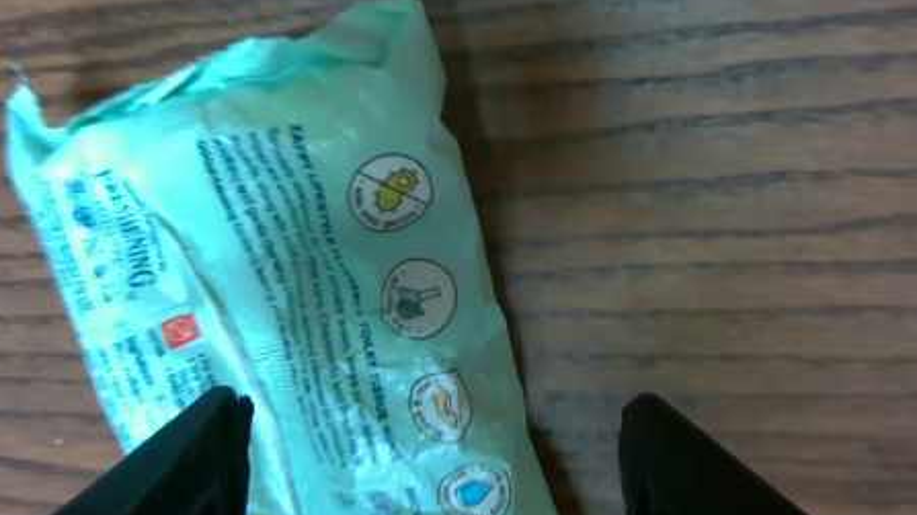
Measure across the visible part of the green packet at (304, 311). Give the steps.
Real size: about 7.0 cm
Edge pixels: (87, 369), (486, 264)
Size in the image = sqrt((486 - 87)^2 + (369 - 264)^2) = 413 px
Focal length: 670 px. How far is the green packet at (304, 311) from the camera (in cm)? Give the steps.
Depth = focal length * real size / size in the image = 670 * 7.0 / 413 = 11.4 cm
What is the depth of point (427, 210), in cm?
10.5
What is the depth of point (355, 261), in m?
0.104
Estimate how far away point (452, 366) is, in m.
0.112
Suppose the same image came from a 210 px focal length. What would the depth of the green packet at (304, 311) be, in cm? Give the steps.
Depth = focal length * real size / size in the image = 210 * 7.0 / 413 = 3.6 cm
